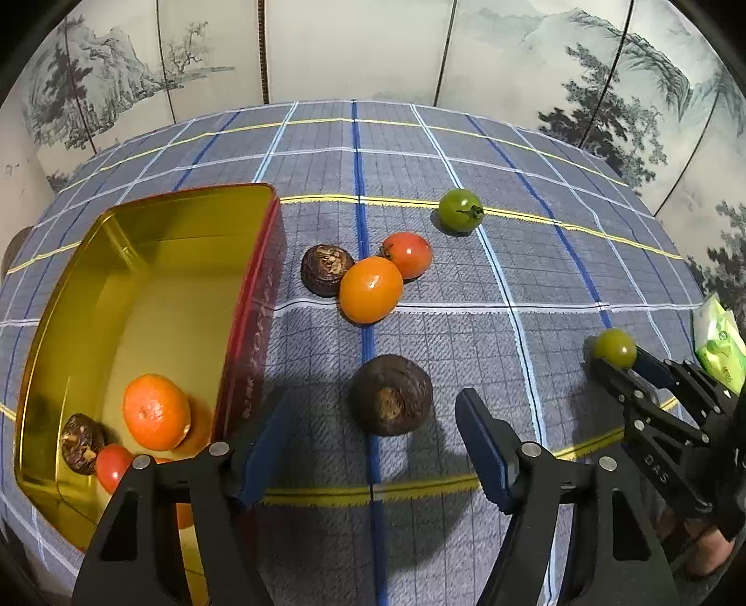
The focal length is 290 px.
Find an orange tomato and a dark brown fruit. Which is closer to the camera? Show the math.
Orange tomato: pixel (371, 285), depth ≈ 15.4 cm
Dark brown fruit: pixel (390, 398), depth ≈ 12.5 cm
Compare the depths: 12.5 < 15.4
Closer to the camera: dark brown fruit
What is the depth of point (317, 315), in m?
0.168
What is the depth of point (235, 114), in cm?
37.0
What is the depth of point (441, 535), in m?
0.112
